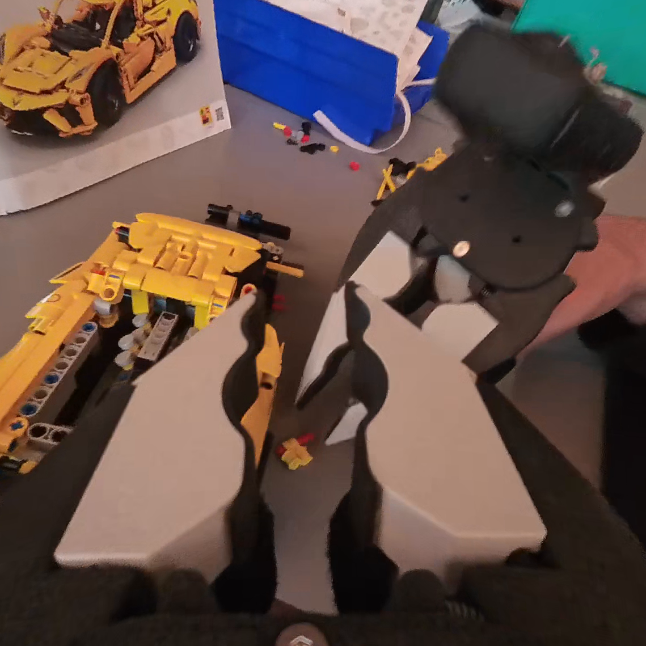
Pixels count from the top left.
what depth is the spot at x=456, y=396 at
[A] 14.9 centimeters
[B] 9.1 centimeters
[B]
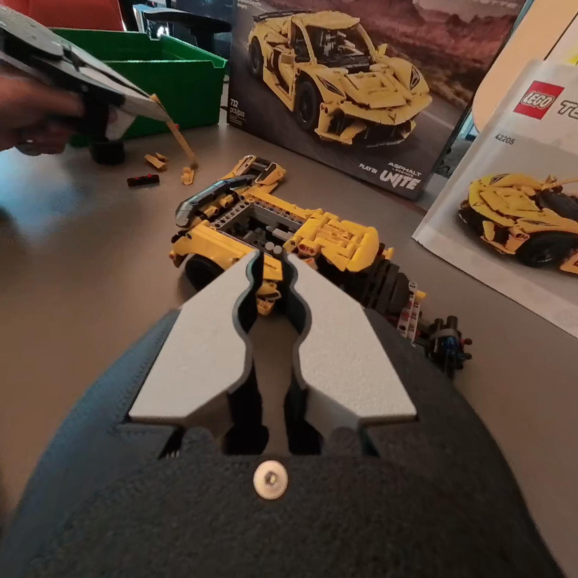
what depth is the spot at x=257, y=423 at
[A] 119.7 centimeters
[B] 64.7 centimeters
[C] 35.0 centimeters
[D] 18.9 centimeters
[D]
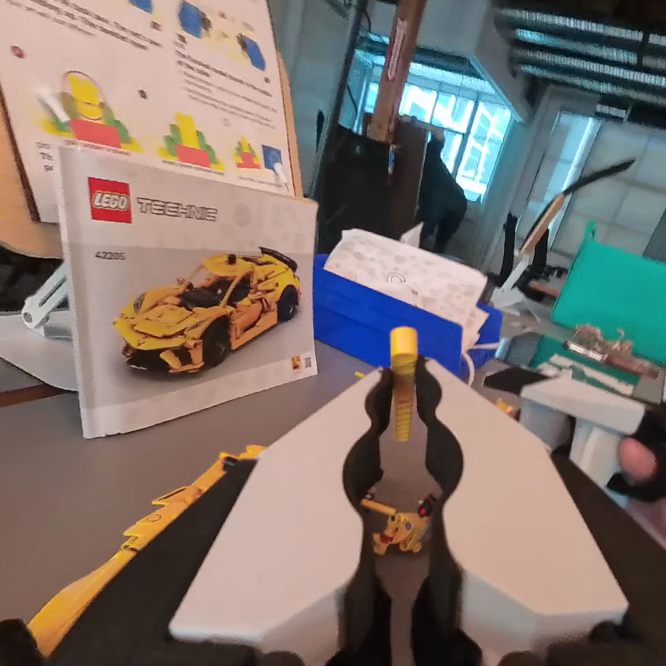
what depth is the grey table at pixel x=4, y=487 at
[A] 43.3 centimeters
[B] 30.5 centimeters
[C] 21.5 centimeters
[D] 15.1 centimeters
[B]
